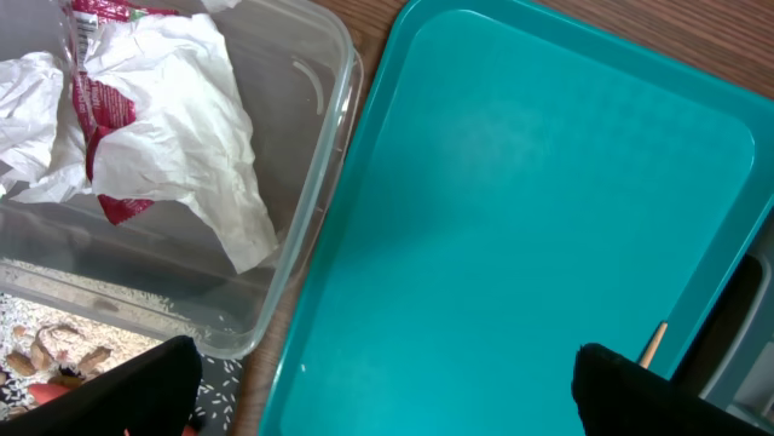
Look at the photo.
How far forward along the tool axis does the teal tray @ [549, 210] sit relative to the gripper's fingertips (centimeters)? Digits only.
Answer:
20.2
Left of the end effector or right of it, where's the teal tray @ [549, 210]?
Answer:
right
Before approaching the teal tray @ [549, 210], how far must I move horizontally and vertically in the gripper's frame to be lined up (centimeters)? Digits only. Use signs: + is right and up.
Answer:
(12.4, -5.4)
